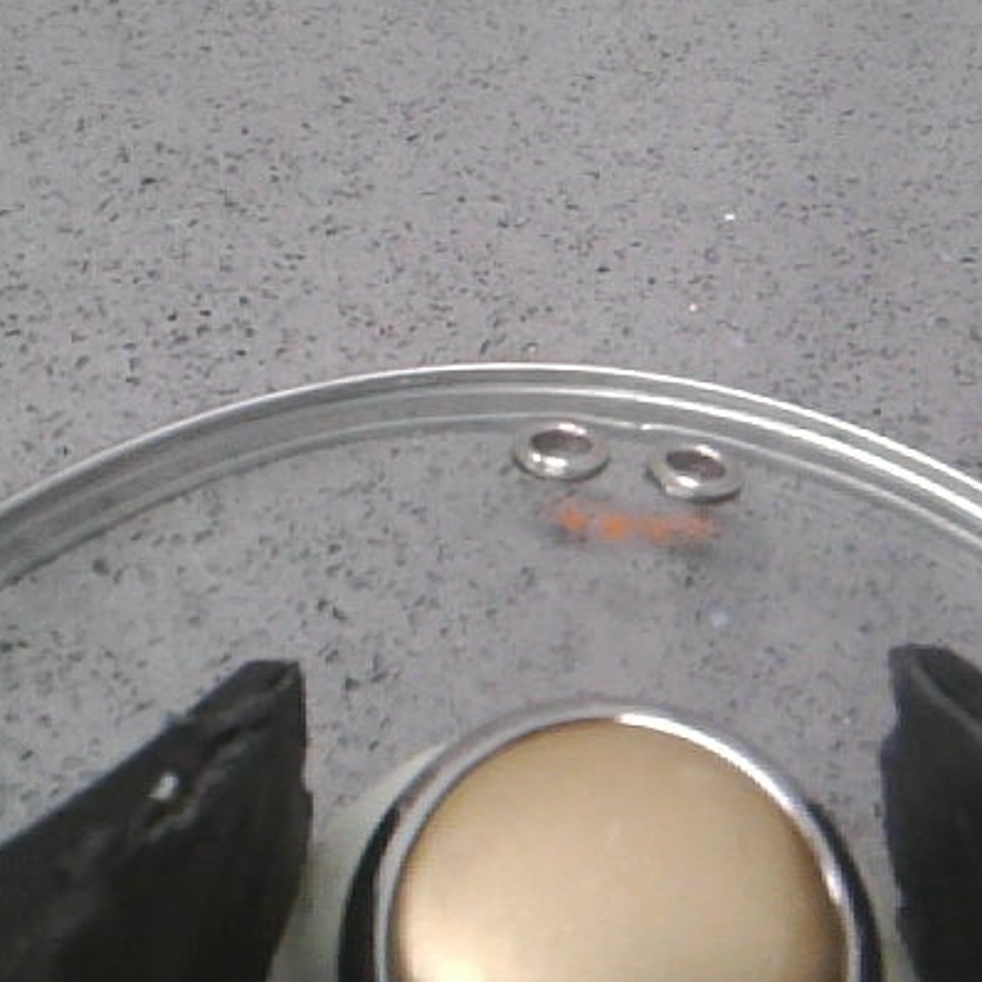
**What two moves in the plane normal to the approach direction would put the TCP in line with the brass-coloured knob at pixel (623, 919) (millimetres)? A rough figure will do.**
right 3; down 5

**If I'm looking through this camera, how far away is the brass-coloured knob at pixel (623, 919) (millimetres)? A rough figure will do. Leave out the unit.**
109

